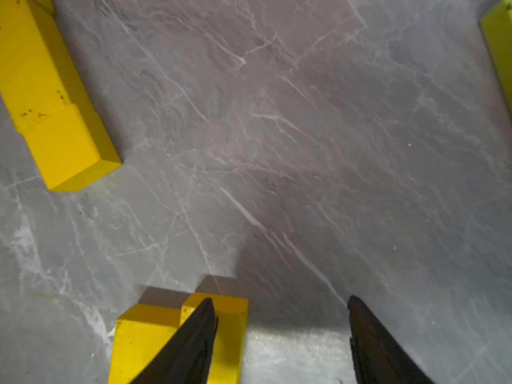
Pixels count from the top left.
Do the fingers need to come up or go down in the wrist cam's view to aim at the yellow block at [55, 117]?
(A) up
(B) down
A
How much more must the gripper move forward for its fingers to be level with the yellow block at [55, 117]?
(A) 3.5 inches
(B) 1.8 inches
B
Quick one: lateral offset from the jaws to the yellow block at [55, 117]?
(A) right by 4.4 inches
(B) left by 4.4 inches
B
